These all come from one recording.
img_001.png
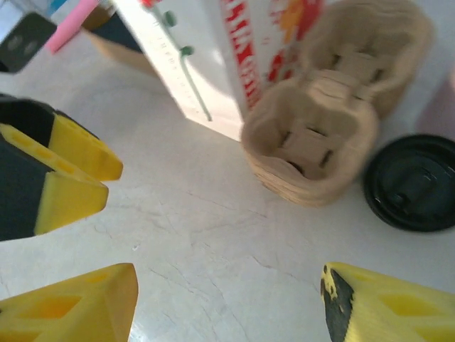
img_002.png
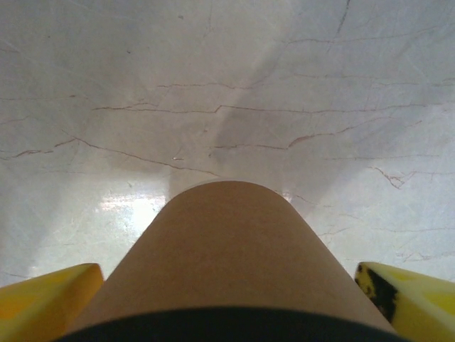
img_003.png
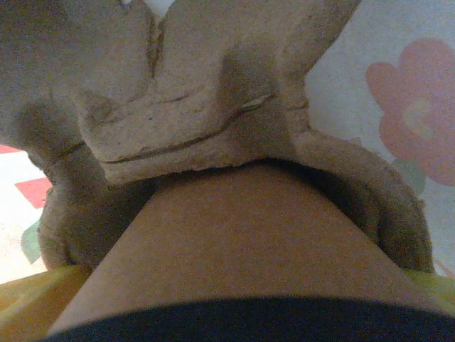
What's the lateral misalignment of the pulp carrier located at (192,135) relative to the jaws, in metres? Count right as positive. -0.011
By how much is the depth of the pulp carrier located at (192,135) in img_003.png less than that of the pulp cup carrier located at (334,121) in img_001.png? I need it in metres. 0.187
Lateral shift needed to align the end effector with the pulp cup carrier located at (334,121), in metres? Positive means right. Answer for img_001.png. +0.104
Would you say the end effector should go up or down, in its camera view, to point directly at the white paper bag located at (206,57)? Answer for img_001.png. up
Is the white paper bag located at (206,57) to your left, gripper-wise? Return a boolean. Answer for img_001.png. true
